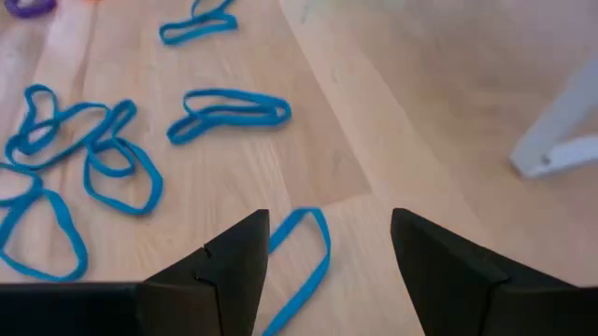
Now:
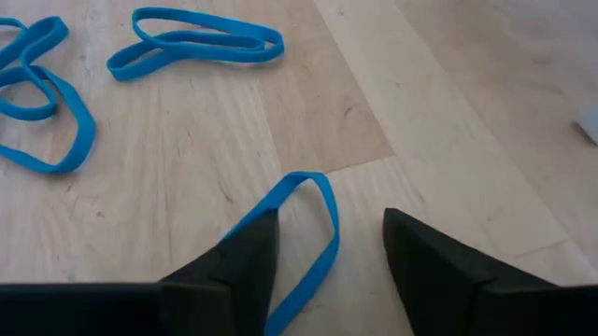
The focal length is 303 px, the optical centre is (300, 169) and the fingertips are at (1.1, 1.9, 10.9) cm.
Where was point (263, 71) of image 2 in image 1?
[276, 131]
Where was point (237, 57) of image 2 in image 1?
[257, 121]
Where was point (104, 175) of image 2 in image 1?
[170, 214]
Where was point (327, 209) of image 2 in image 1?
[323, 233]
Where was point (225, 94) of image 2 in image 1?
[249, 150]
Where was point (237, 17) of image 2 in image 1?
[257, 89]
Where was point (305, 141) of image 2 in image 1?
[307, 184]
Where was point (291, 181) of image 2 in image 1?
[297, 214]
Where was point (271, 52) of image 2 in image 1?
[281, 116]
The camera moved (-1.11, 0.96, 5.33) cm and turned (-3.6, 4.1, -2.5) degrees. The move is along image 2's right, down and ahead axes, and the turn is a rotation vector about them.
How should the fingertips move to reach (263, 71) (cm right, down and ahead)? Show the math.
In image 1: (276, 131)
Lens distortion: small
Without the rotation = (276, 131) rotated by (3.6, -4.1, 2.5) degrees = (256, 110)
Disparity in y = 110 − 71 = 39 px
Pixels from centre = 110 − 169 = -59 px
Depth = (focal length × move down − pixels from centre × move ahead) / disparity = (303 × 0.96 − (-59) × 5.33) / 39 = (290.88 − (-314.47)) / 39 = 605.35 / 39 = 15.5 cm
Right of the camera = (x − centre x) × depth / focal length = (263 − 300) × 15.5 / 303 = -1.9 cm
Down from the camera = (y − centre y) × depth / focal length = (71 − 169) × 15.5 / 303 = -5.0 cm
From the fingertips = (right, down, depth) − fingertips = (-1.9, -5.0, 15.5) − (1.1, 1.9, 10.9) = (-3.0, -6.9, 4.6) cm
Between the fingers? no
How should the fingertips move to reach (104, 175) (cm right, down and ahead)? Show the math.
In image 1: (170, 214)
Lens distortion: small
Without the rotation = (170, 214) rotated by (3.6, -4.1, 2.5) degrees = (143, 190)
Disparity in x = 143 − 104 = 39 px
Pixels from centre = 143 − 300 = -157 px
Depth = (focal length × move right − pixels from centre × move ahead) / disparity = (303 × (-1.11) − (-157) × 5.33) / 39 = (-336.33 − (-836.81)) / 39 = 500.48 / 39 = 12.8 cm
Right of the camera = (x − centre x) × depth / focal length = (104 − 300) × 12.8 / 303 = -8.3 cm
Down from the camera = (y − centre y) × depth / focal length = (175 − 169) × 12.8 / 303 = 0.3 cm
From the fingertips = (right, down, depth) − fingertips = (-8.3, 0.3, 12.8) − (1.1, 1.9, 10.9) = (-9.4, -1.6, 1.9) cm
Between the fingers? no
